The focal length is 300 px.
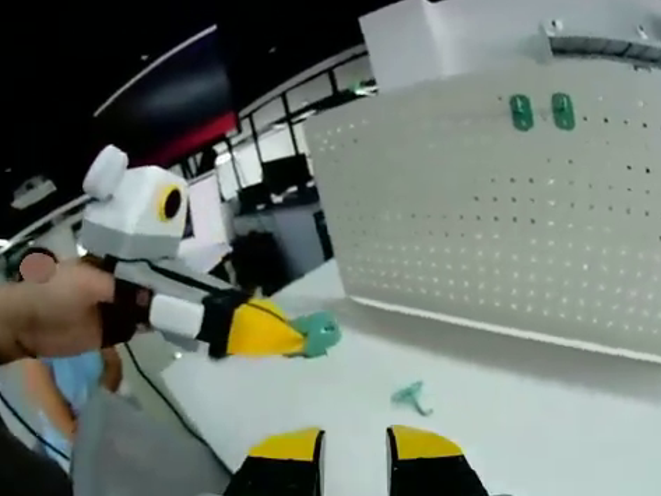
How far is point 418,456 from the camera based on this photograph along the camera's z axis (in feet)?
0.233

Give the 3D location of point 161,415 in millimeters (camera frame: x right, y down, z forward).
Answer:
(-299, 270, 386)

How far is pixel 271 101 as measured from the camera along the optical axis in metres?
4.680

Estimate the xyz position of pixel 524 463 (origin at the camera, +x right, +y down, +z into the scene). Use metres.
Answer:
(0.188, 0.204, 0.184)

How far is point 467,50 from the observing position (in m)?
2.124

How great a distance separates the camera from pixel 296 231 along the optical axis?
2.532 m

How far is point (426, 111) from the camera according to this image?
353 millimetres

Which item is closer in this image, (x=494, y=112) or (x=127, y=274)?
(x=127, y=274)

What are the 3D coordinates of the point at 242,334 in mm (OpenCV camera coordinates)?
(-53, 50, 165)

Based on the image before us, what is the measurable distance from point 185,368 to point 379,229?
46.3 centimetres

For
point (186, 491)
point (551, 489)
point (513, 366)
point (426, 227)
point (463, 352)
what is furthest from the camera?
point (426, 227)

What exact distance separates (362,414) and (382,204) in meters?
0.314

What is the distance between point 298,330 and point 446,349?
0.975 feet

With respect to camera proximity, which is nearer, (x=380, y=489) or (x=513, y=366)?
(x=380, y=489)

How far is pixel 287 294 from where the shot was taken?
729 mm

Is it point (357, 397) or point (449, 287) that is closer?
point (357, 397)

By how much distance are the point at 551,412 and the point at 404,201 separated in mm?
354

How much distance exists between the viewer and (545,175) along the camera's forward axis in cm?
27.5

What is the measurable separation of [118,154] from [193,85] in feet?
2.183

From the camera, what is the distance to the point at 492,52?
1971 mm

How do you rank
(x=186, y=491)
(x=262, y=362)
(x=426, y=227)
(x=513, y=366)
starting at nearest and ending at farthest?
(x=186, y=491)
(x=513, y=366)
(x=426, y=227)
(x=262, y=362)

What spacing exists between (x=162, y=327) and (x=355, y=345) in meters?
0.360

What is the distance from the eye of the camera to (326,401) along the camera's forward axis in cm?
35.5
